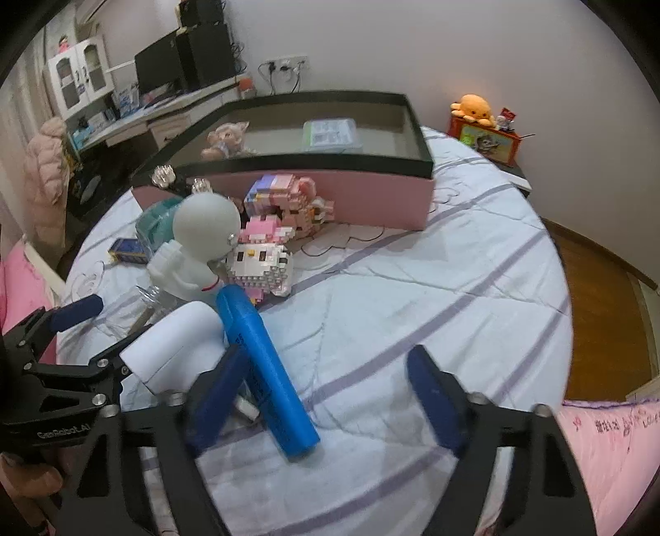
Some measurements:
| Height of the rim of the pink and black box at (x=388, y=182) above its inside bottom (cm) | 5.1 |
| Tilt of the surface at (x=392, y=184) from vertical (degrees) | 1 |
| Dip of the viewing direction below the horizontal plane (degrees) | 50 |
